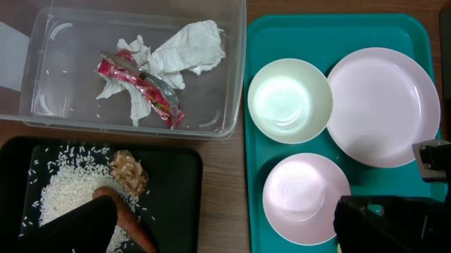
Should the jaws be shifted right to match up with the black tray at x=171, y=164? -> No.
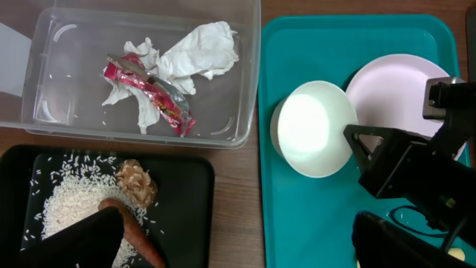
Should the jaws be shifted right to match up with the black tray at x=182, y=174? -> No.
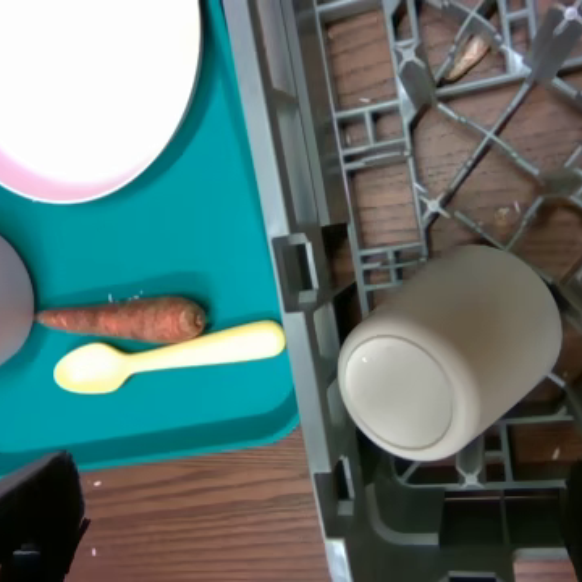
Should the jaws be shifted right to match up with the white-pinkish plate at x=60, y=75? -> No.
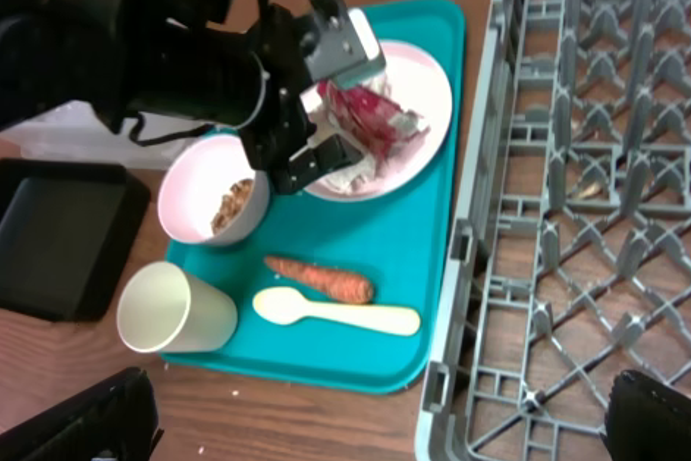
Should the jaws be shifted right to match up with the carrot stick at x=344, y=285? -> No.
